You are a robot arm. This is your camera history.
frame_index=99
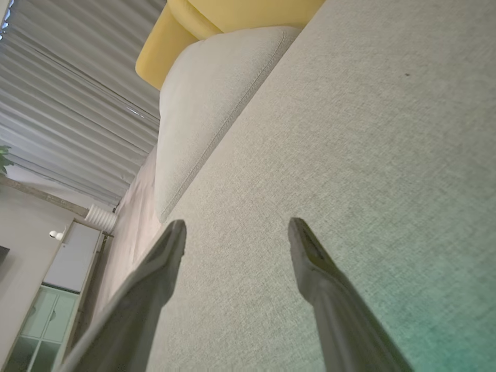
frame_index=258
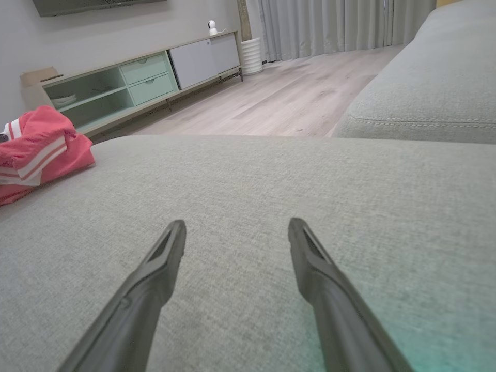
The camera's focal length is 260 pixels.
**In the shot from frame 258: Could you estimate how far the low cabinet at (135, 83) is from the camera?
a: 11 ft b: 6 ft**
b

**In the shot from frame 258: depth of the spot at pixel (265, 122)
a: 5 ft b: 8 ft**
a

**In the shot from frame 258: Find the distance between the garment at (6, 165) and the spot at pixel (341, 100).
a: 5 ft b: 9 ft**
a

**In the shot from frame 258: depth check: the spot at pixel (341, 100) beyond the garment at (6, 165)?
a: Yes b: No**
a

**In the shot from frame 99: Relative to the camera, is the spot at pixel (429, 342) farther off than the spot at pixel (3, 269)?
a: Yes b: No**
b

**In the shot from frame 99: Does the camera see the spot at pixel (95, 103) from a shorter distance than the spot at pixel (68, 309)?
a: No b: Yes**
a

